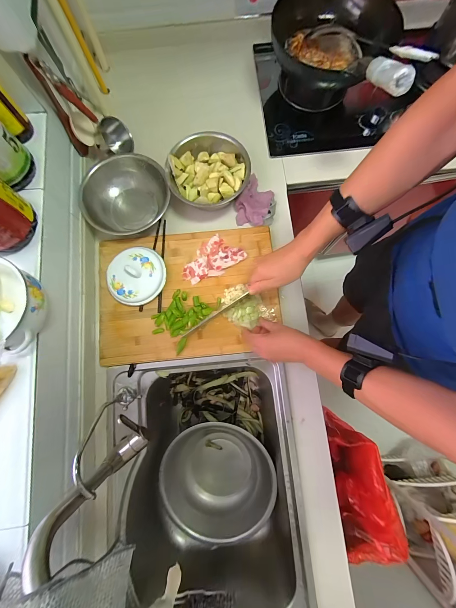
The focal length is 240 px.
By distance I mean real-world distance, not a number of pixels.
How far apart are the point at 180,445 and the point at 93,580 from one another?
43.0cm

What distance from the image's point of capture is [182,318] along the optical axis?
1.937ft

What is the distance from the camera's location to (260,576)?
0.598 metres

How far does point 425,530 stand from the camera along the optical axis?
0.911m

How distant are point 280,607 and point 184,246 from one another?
2.788 ft

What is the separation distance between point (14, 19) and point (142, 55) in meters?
0.515

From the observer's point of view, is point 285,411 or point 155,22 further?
point 155,22

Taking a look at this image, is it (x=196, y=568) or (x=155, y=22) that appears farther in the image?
(x=155, y=22)

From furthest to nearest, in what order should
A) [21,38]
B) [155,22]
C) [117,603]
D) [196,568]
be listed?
[155,22] > [196,568] > [21,38] > [117,603]

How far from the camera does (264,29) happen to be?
2.616 feet

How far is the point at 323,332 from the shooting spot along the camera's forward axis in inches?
53.07

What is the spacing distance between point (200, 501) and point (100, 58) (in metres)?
1.432

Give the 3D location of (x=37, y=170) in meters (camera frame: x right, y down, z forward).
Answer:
(-0.402, -0.281, 0.511)

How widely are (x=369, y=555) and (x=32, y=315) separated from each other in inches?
33.81

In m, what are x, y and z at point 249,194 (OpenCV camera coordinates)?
(0.059, -0.299, 0.664)

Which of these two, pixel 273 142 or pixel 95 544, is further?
pixel 273 142

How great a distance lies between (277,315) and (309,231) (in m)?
0.228

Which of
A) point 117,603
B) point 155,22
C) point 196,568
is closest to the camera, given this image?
point 117,603

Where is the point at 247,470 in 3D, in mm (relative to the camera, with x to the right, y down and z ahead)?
(62, 527, 767)

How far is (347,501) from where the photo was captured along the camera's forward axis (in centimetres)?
64.3

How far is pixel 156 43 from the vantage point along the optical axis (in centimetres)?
78.5

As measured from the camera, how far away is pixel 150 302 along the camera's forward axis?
60.8cm

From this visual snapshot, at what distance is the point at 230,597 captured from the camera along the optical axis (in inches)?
19.68
